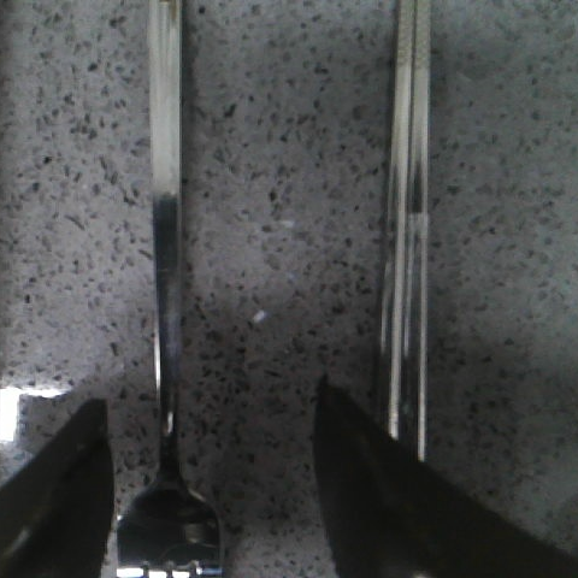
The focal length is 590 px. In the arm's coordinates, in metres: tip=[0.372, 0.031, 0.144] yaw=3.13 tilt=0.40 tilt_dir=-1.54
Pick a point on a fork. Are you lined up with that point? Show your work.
Fork: at (170, 526)
Going straight down, the gripper lands at: (218, 408)
Error right in the picture ≈ -0.011 m
Error up in the picture ≈ -0.024 m
Picture right, in the arm's axes = (cos(yaw), sin(yaw)) = (cos(3.13), sin(3.13)) = (-1.000, 0.012)
Picture up, in the arm's axes = (-sin(yaw), cos(yaw)) = (-0.012, -1.000)
Move = error right × picture right + error up × picture up = -0.011 × (-1.000, 0.012) + (-0.024) × (-0.012, -1.000) = (0.011, 0.024) m
New position = tip + move = (0.372, 0.031) + (0.011, 0.024) = (0.383, 0.055) m
Distance to move = √(0.011² + 0.024²) = 0.026 m
Lined up (within 0.02 m)? 0.026 ≥ 0.02, so no
